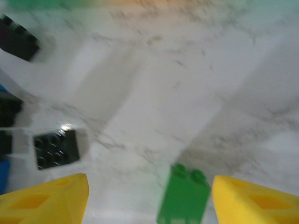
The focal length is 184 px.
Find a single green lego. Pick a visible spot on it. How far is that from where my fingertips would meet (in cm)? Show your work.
Where the fingertips would meet: pixel (150, 184), depth ≈ 9.3 cm
Single green lego: pixel (184, 201), depth ≈ 13.5 cm
Forward = object depth − fingertip depth = 13.5 − 9.3 = 4.2 cm
Right of the fingertips ≈ 2.5 cm
Down from the fingertips ≈ 2.8 cm
Straight-line distance = √(forward² + right² + down²) = √(4.2² + 2.5² + 2.8²) = 5.6 cm
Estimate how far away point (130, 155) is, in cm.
17.3
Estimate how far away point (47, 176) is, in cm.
18.1
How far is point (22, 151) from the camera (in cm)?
18.5
